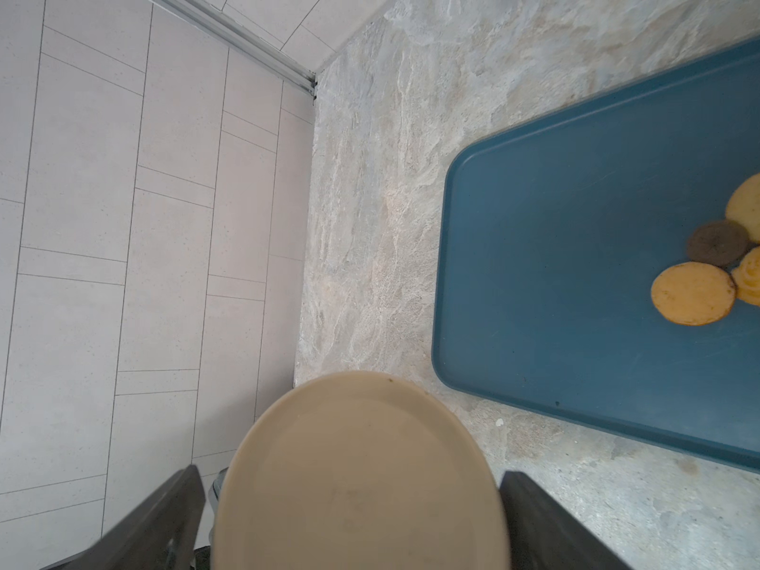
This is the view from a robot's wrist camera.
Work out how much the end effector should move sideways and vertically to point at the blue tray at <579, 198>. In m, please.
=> right 0.213 m, up 0.036 m
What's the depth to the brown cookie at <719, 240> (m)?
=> approx. 0.223 m
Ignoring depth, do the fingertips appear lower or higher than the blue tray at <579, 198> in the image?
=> lower
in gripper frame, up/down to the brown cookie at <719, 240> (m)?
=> up 0.025 m
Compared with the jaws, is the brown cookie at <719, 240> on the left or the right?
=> right
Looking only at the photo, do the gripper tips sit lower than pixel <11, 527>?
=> no
